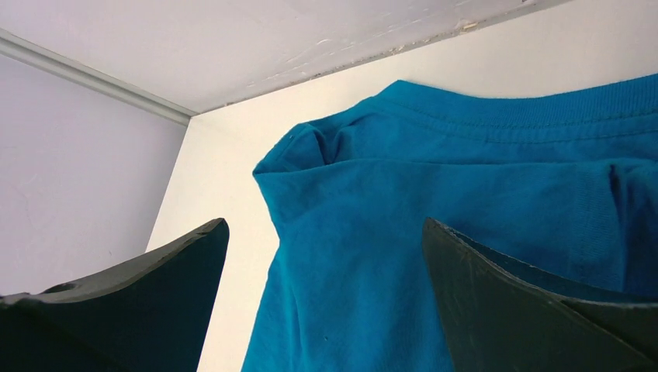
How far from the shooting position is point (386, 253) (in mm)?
167

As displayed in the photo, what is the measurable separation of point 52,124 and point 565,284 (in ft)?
2.32

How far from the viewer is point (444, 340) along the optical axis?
13.7 centimetres

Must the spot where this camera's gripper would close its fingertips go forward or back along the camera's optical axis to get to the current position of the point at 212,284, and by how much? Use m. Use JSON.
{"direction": "back", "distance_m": 0.021}

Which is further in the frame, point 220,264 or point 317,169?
point 317,169

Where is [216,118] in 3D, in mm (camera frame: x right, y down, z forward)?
(-164, -102, 493)

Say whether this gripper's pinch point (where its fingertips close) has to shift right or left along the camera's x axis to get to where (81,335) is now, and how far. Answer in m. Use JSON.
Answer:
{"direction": "left", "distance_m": 0.044}

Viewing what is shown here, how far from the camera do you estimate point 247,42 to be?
0.29 m

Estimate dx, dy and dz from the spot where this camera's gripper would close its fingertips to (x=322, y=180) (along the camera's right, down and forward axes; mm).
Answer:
(-2, -21, 45)

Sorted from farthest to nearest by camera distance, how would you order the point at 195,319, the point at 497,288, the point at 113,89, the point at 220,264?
the point at 113,89 → the point at 220,264 → the point at 195,319 → the point at 497,288

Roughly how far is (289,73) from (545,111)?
0.24m

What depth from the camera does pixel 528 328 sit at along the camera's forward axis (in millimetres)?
70

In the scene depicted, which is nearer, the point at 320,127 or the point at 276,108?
the point at 320,127

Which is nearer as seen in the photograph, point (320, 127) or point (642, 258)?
point (642, 258)

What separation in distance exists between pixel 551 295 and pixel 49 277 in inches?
28.80

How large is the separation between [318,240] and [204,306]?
0.262ft

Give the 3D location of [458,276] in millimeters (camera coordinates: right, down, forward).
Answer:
(42, 29, 108)

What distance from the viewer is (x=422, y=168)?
0.546 ft

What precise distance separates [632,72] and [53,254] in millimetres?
745

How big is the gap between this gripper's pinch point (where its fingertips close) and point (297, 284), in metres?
0.06

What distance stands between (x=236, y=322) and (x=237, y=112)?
26.2 cm

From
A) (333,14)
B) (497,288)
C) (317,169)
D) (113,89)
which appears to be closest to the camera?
(497,288)

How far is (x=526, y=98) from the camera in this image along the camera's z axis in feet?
0.47

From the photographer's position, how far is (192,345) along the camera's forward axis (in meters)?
0.11

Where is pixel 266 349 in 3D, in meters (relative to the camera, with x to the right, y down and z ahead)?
(-0.039, 0.103, 0.212)

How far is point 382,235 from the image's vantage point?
17.0cm

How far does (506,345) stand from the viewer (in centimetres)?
8.0
